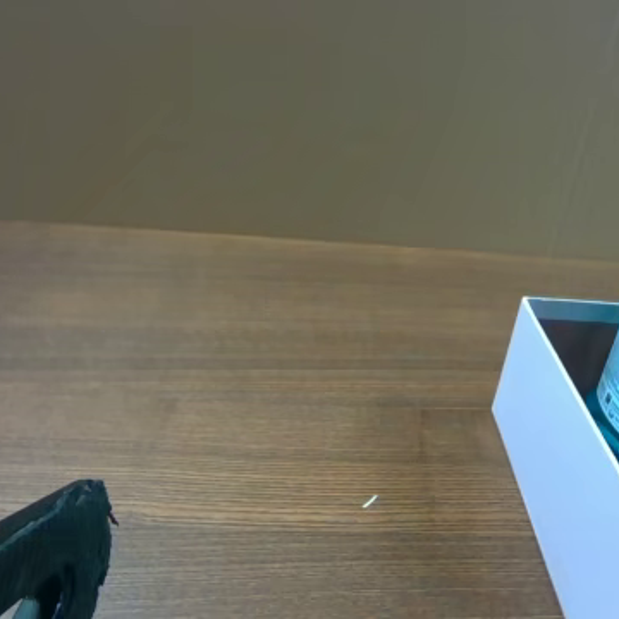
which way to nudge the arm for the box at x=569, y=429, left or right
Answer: Right.
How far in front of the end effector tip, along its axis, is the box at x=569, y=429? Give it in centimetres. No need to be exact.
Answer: 15 centimeters.
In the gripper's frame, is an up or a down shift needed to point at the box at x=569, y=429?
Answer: Down.
